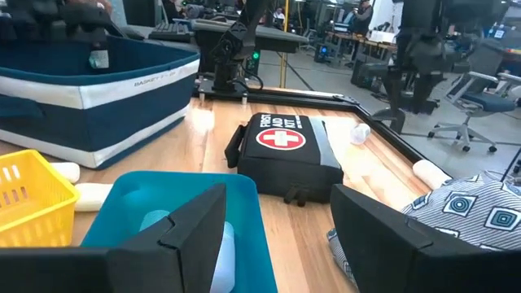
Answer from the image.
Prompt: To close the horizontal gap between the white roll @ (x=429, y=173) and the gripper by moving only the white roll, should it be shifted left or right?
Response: Left.

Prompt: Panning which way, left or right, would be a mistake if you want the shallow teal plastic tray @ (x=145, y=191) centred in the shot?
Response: Right.

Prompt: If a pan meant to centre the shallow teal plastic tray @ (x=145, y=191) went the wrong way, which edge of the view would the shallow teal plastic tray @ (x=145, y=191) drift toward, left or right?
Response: Left.

